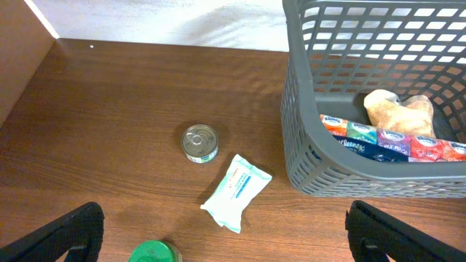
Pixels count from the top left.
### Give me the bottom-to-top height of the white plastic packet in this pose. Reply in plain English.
Its top is 29 mm up.

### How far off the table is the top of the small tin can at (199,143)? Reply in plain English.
It reaches 34 mm.

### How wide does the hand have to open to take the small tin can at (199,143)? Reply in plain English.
About 74 mm.

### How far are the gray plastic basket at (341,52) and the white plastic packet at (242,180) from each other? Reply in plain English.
That's roughly 303 mm.

